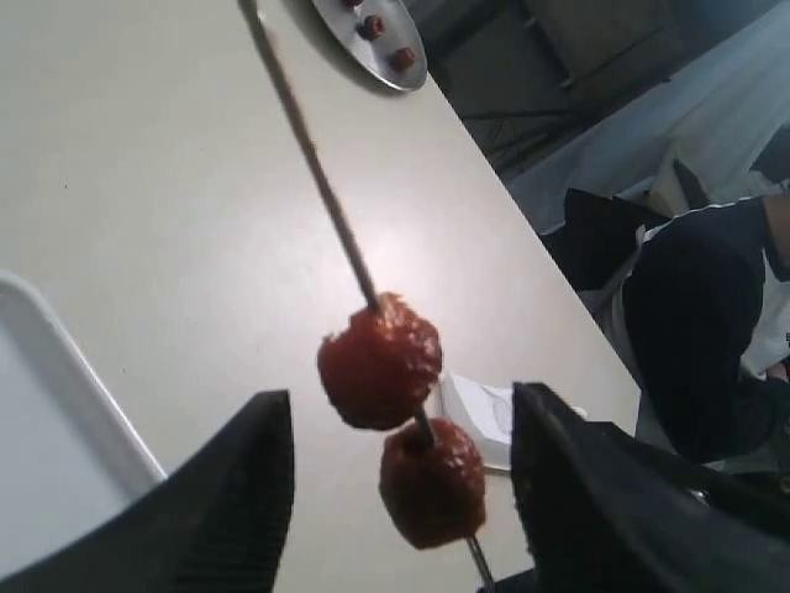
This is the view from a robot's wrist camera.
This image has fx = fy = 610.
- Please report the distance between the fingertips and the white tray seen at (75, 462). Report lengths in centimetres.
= 23.0
